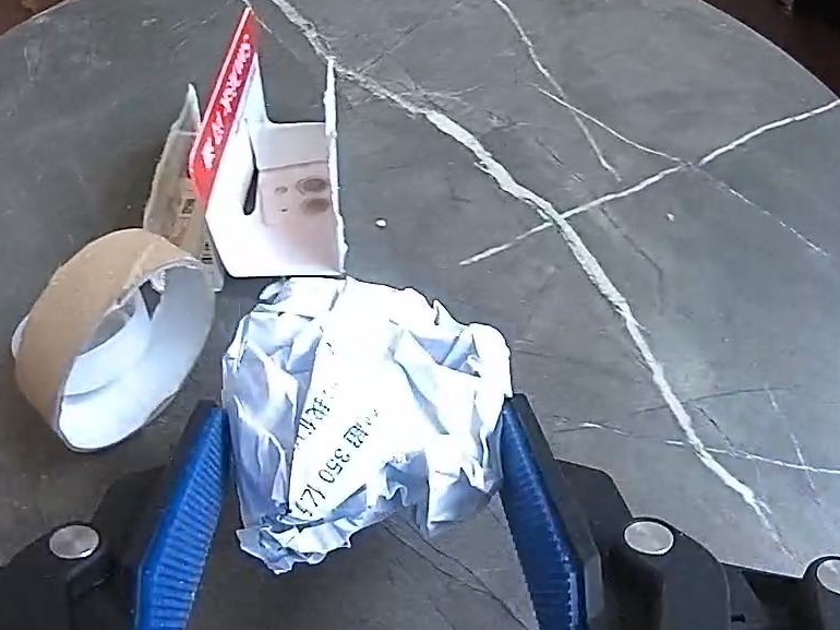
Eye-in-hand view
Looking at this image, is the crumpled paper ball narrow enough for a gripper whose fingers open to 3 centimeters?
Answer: No
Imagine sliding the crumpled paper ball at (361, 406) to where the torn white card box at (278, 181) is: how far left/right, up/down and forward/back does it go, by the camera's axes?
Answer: Left by 2.7 centimeters, then up by 4.5 centimeters, then forward by 10.9 centimeters
